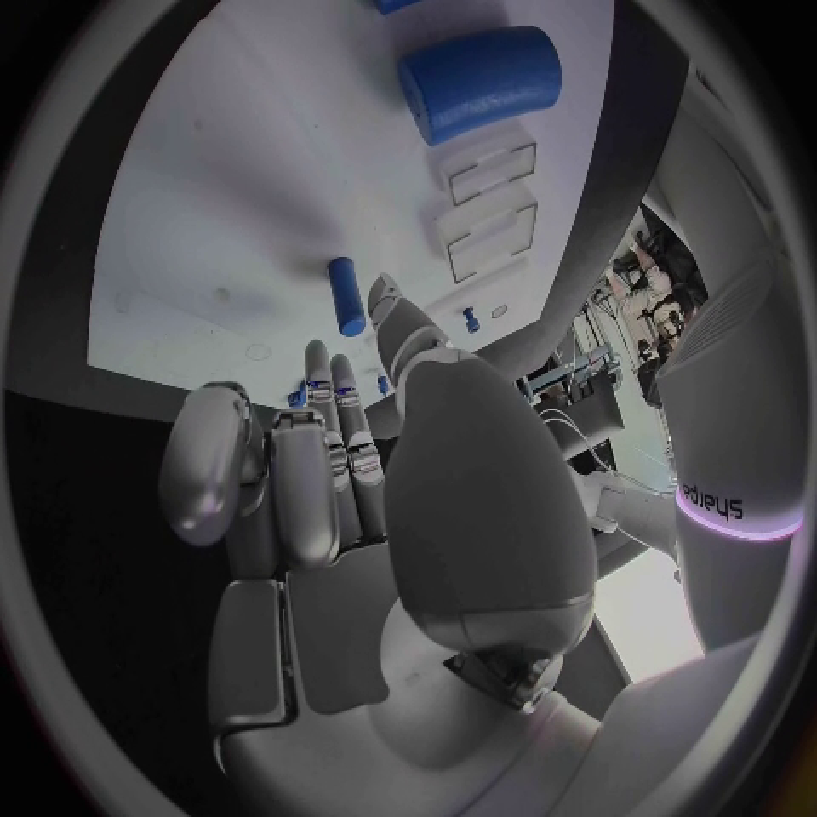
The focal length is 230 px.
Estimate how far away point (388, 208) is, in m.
0.116
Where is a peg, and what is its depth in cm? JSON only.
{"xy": [348, 295], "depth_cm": 12.0}
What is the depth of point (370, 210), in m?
0.113
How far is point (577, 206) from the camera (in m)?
0.138
